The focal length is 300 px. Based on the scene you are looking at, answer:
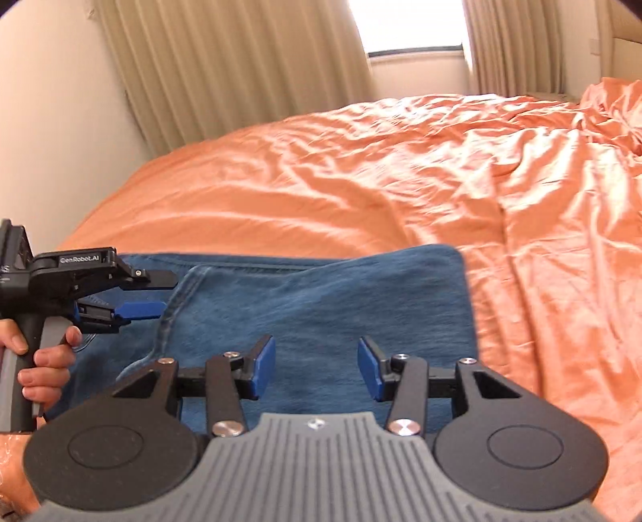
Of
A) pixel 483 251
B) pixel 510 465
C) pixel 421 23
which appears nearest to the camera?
pixel 510 465

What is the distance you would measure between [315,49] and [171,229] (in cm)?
125.8

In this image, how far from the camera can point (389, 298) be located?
0.25 m

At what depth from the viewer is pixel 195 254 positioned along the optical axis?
38.3cm

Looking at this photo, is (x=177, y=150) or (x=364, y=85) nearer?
(x=177, y=150)

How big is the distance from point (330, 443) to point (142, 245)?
506 mm

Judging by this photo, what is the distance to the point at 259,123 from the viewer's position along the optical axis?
1.47 meters

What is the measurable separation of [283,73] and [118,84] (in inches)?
43.55

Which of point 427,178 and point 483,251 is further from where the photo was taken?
point 427,178

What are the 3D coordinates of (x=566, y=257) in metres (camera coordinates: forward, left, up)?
(0.237, -0.261, 0.014)

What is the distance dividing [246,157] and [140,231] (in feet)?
1.07

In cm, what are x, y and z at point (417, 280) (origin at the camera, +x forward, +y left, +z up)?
(25.5, -8.6, -0.9)

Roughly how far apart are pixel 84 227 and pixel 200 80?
118.0cm

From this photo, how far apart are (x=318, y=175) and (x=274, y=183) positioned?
0.08 meters

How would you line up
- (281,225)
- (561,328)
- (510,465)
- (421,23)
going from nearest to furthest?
1. (510,465)
2. (561,328)
3. (281,225)
4. (421,23)

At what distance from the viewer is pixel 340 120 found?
763 mm

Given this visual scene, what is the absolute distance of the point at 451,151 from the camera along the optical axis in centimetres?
47.5

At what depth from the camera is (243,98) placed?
4.550 ft

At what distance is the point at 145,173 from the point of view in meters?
0.88

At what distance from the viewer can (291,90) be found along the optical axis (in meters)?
1.33

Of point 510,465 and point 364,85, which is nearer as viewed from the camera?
point 510,465

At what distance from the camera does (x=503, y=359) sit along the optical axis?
193 mm

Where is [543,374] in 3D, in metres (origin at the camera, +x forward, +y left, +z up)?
(0.168, -0.167, -0.077)
